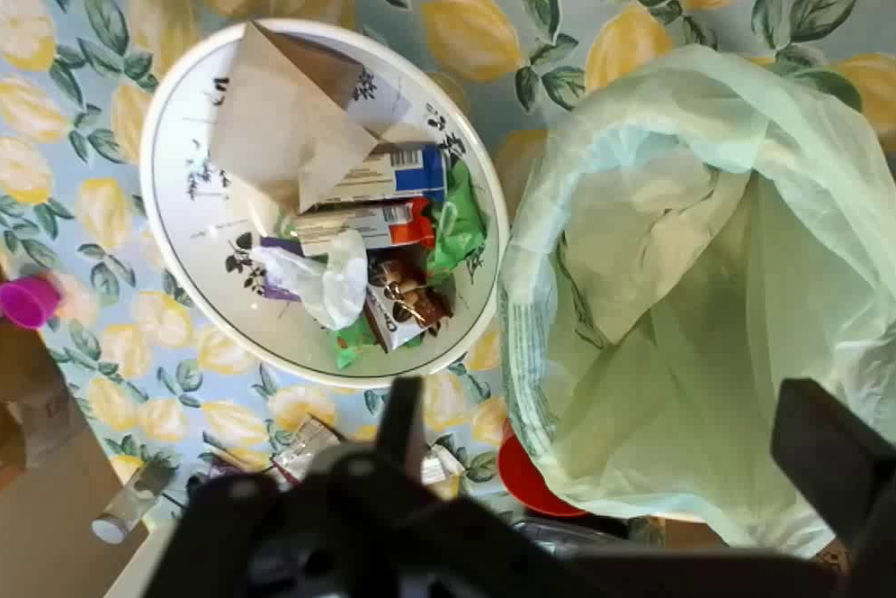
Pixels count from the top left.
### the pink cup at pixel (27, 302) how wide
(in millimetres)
Around 65 millimetres.

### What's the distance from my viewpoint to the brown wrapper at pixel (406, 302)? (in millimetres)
Around 599 millimetres.

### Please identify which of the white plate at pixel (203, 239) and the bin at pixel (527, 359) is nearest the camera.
The bin.

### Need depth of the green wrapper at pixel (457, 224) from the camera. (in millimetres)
Around 551 millimetres.

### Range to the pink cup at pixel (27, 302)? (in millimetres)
Around 743 millimetres.

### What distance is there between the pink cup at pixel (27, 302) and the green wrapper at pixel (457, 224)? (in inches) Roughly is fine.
Around 21 inches.

